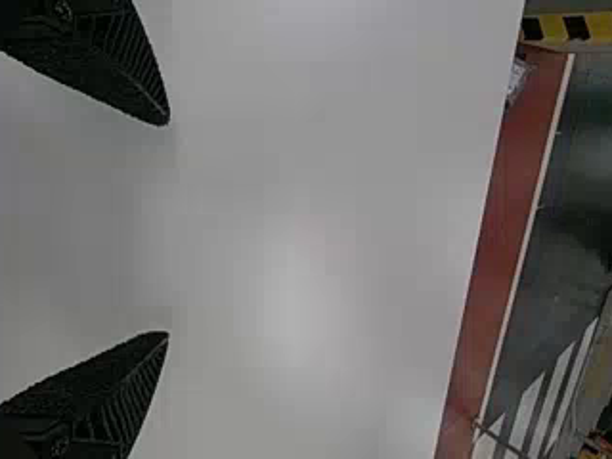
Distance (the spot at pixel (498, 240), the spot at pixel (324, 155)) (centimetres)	251
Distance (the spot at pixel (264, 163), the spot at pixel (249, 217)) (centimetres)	4
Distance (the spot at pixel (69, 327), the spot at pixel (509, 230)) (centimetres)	276
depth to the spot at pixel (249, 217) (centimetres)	28
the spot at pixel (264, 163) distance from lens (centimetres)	27
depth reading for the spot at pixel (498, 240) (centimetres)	251
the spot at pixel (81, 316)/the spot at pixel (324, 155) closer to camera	spot at pixel (81, 316)
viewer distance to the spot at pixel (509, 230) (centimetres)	258
